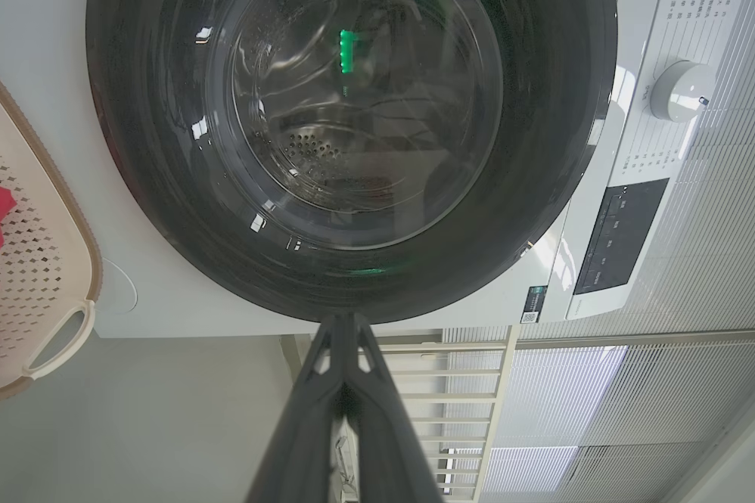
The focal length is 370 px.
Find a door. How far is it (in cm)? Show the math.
Pixel: (163, 188)
Edge pixels: (116, 161), (587, 161)
Size in pixels = 587 - 116 = 471 px
Real size ≈ 45.8 cm
Depth = focal length × real size / size in pixels = 370 × 45.8 / 471 = 36.0 cm
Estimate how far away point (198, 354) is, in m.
0.937
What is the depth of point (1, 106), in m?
0.338
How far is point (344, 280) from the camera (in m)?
0.441
